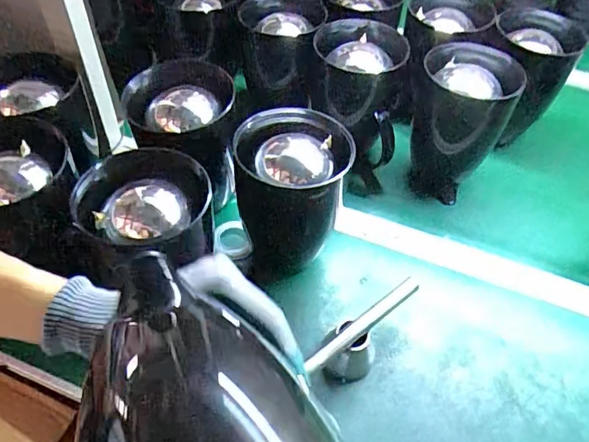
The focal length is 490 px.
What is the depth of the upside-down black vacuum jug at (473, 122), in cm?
70.6
